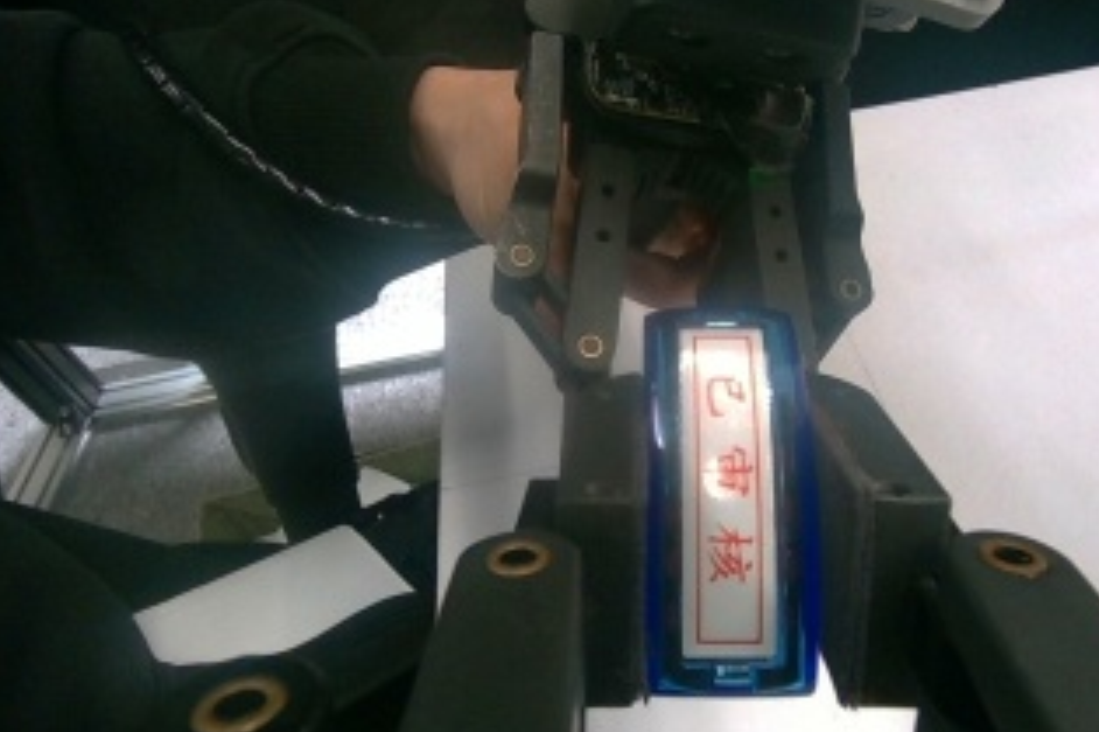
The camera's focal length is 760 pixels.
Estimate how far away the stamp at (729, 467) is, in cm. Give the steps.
True size ≈ 4.9 cm
Edge pixels: (727, 313), (732, 694)
Size in pixels = √((732 - 727)² + (694 - 313)²) = 381 px
Distance = focal length · true size / size in pixels = 760 · 4.9 / 381 = 9.8 cm
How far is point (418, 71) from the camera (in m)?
0.243
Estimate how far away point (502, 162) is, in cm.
21.1
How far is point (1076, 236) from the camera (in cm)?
39.9
